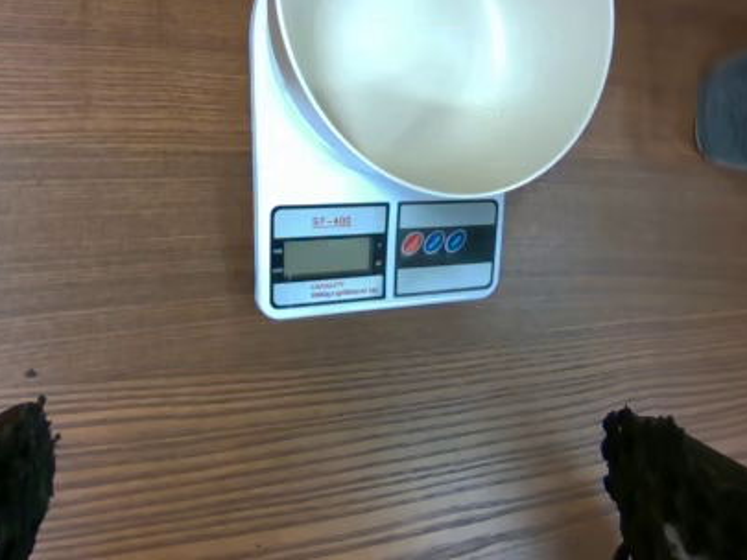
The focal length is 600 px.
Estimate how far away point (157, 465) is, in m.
0.317
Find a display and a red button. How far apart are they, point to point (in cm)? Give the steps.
Display: at (340, 255), depth ~ 32.7 cm
Red button: at (414, 238), depth ~ 34.2 cm
Difference across the image ~ 4.3 cm
Depth difference = 34.2 - 32.7 = 1.5 cm
Straight-line distance = sqrt(difference across the image**2 + depth difference**2) = sqrt(4.3**2 + 1.5**2) = 4.6 cm
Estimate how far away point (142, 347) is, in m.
0.311
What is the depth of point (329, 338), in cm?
34.9
